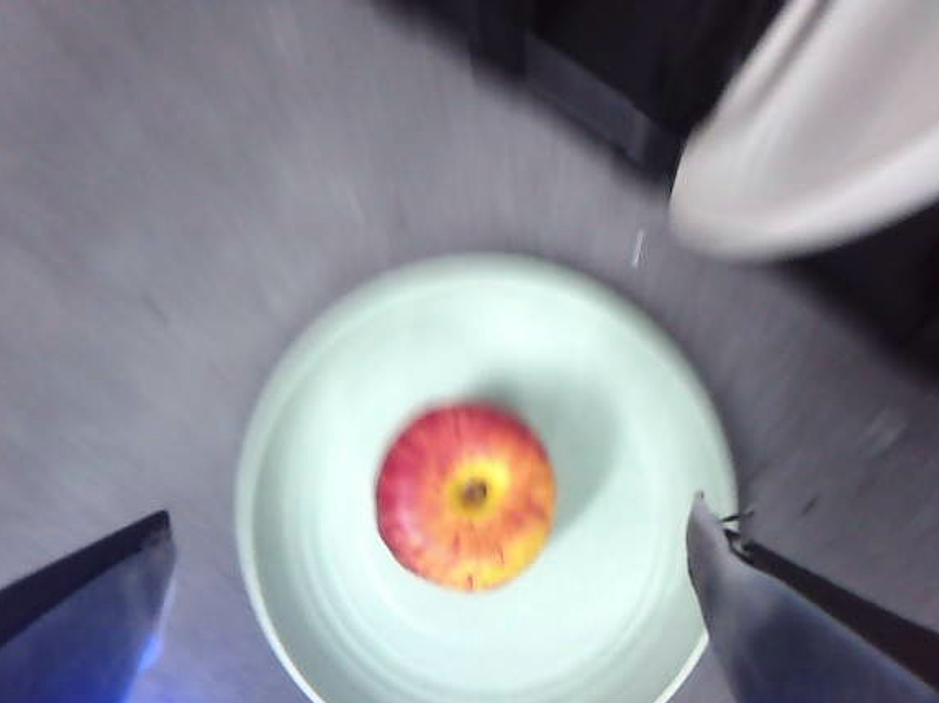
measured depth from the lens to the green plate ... 30.6 centimeters
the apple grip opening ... 6.3 centimeters
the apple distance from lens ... 25.8 centimeters
